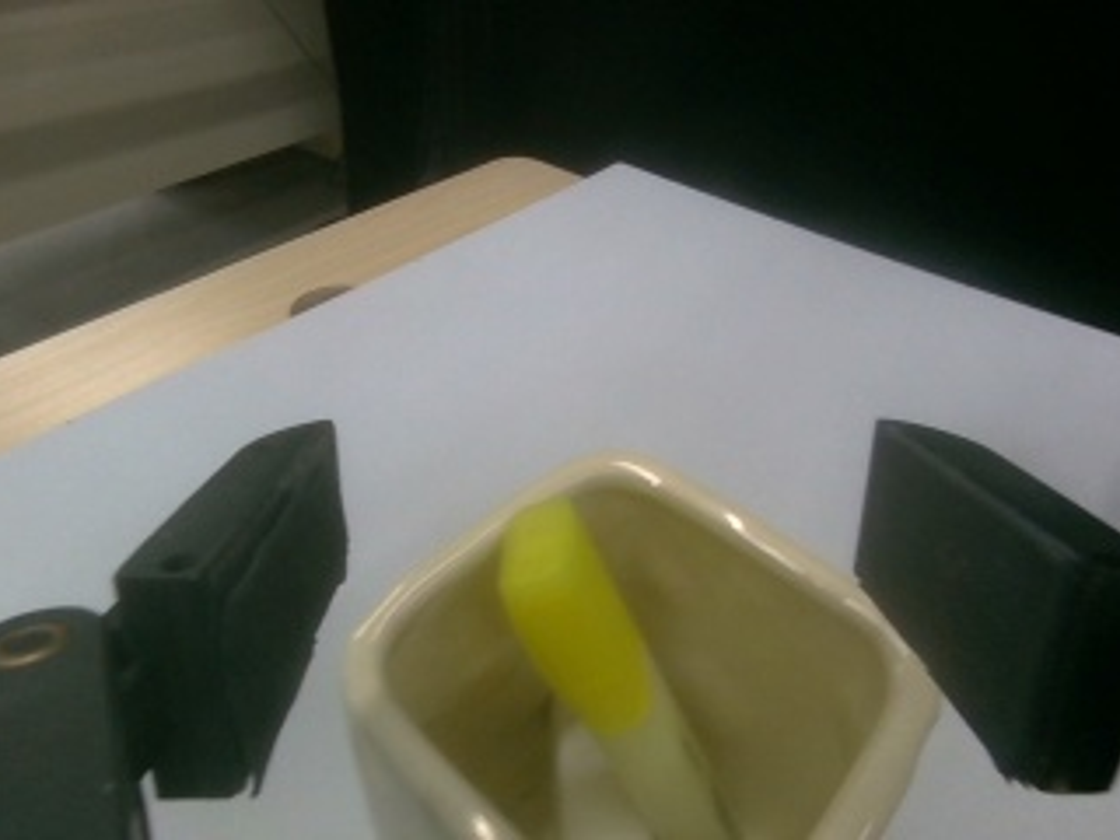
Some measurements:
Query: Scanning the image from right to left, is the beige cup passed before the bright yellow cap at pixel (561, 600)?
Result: yes
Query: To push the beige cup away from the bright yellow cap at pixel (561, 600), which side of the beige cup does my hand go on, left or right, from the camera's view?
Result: left
